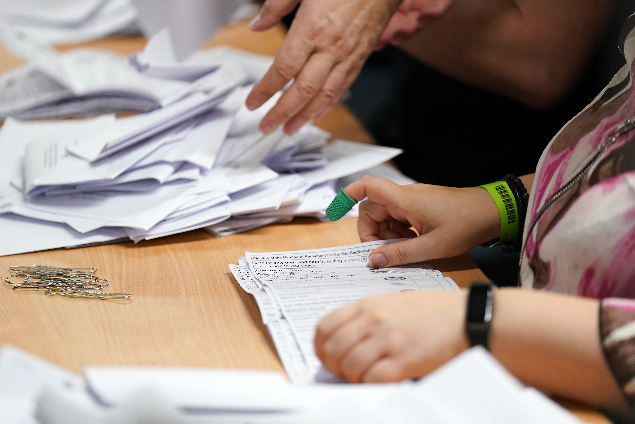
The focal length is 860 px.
Which lies at a shorter distance from the camera: the green wristband or point (x=349, y=318)? Point (x=349, y=318)
Which one is closer up, the black beaded bracelet or the black fitness watch? The black fitness watch
How far away from the viewer does point (x=101, y=253) sit? Round it. 0.80 meters
Guess how far point (x=207, y=286) is from the lens. Round it. 0.74 meters
Quick one: depth of point (x=131, y=226)? Round it. 0.81 meters
